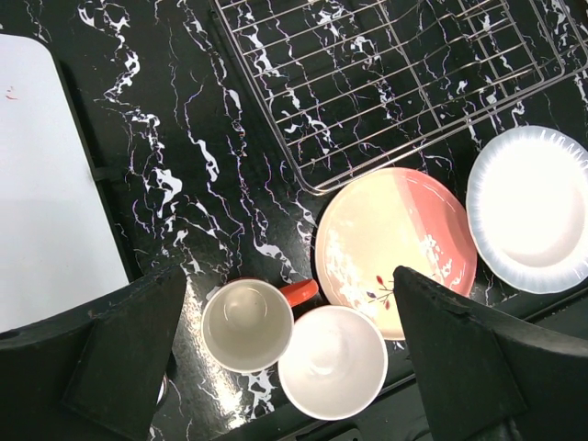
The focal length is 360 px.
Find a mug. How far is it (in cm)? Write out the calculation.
Pixel: (243, 324)
Edge pixels: (224, 367), (269, 284)
Apparent span = √((269 − 224)² + (367 − 284)²) = 94 px
Real span ≈ 8.1 cm
Distance from the camera = focal length × real span ÷ apparent span = 360 × 8.1 ÷ 94 = 31.0 cm
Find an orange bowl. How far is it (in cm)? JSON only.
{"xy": [333, 362], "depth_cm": 41.7}
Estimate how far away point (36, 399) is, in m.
0.06
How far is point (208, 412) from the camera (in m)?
0.40
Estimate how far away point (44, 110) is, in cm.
36.6
